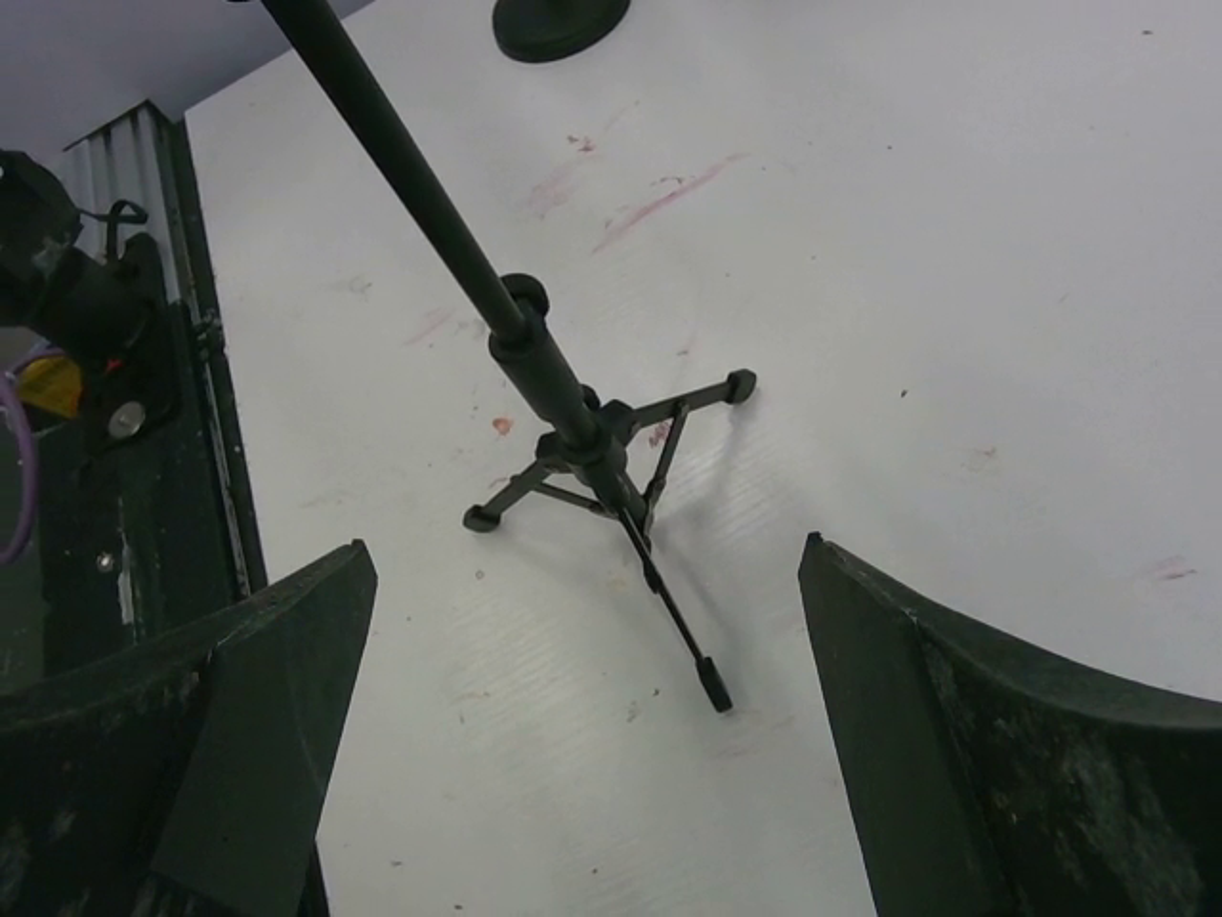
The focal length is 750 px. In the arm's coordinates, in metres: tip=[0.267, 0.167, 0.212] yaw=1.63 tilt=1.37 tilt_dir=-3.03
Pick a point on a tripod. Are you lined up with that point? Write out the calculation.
Tripod: pixel (592, 434)
Where the gripper would land if it went straight down: (723, 720)
Offset right in the picture ≈ -0.027 m
Offset up in the picture ≈ 0.086 m
Picture right, in the arm's axes = (cos(yaw), sin(yaw)) = (cos(1.63), sin(1.63)) = (-0.059, 0.998)
Picture up, in the arm's axes = (-sin(yaw), cos(yaw)) = (-0.998, -0.059)
Move = offset right × picture right + offset up × picture up = -0.027 × (-0.059, 0.998) + 0.086 × (-0.998, -0.059) = (-0.084, -0.032) m
New position = tip + move = (0.267, 0.167) + (-0.084, -0.032) = (0.183, 0.135) m
Length of the move = √((-0.084)² + (-0.032)²) = 0.090 m
Lined up (within 0.02 m)? 0.090 ≥ 0.02, so no
